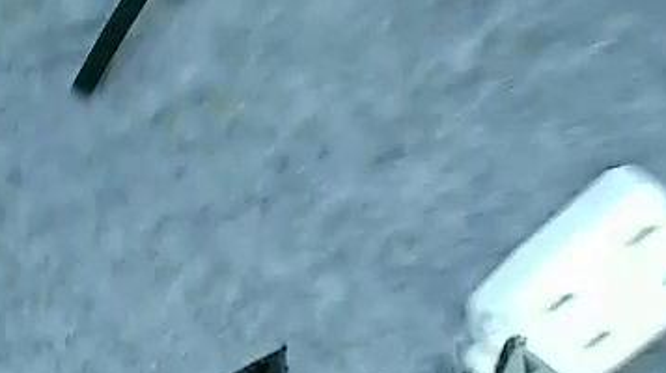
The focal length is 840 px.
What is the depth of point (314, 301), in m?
0.201
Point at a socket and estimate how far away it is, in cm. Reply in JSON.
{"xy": [599, 275], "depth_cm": 17.5}
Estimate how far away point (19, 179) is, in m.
0.198
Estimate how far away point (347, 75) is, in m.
0.186
